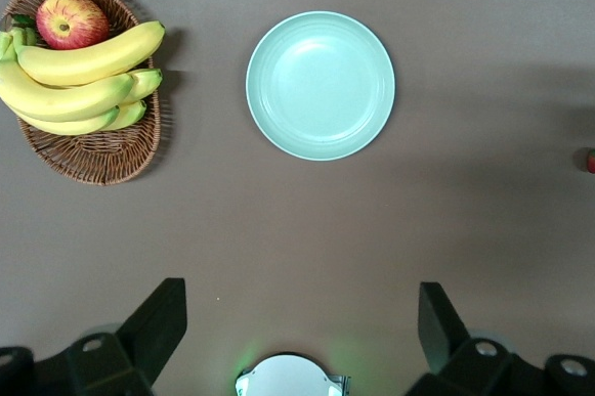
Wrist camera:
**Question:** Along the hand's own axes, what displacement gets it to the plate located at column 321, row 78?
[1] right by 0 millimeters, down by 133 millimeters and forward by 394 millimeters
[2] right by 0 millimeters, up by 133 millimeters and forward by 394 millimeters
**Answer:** [2] right by 0 millimeters, up by 133 millimeters and forward by 394 millimeters

